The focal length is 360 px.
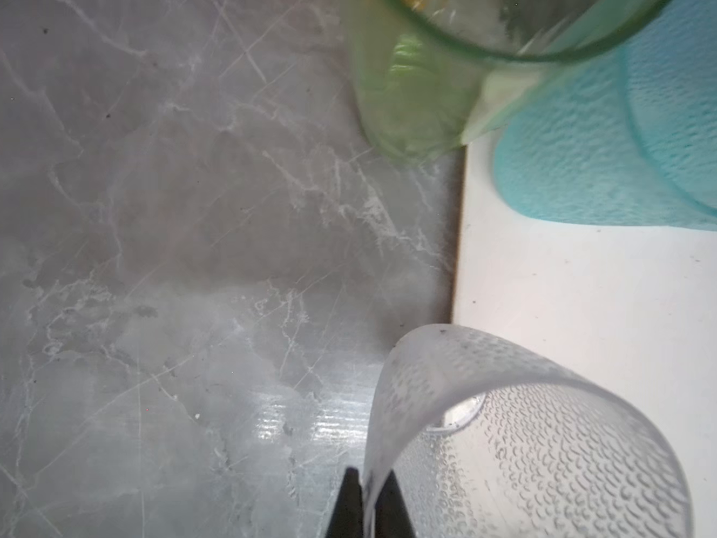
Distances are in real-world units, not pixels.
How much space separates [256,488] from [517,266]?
0.20 metres

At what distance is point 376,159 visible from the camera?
0.21 metres

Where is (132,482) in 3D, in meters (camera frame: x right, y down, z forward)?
(-0.134, 0.119, 0.215)

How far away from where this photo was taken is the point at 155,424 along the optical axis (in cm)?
21.4

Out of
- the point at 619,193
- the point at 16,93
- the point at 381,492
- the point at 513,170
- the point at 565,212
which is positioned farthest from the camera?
the point at 16,93

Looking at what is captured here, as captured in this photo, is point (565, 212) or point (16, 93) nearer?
point (565, 212)

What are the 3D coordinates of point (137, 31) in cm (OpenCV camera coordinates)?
(-12.0, -12.1, 20.7)

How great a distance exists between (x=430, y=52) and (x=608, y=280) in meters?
0.20

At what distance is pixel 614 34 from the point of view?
74 mm

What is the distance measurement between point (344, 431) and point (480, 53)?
0.20 meters

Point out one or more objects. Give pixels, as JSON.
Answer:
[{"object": "clear dimpled tumbler", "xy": [537, 470]}]

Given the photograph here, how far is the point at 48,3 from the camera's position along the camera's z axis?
8.11 inches

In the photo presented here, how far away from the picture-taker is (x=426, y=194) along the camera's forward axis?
0.21 metres

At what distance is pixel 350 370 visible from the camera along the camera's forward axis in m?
0.22

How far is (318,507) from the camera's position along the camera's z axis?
0.22 metres

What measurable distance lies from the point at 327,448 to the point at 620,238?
0.698ft

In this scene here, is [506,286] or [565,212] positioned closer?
[565,212]

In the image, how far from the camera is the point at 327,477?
21.8 centimetres
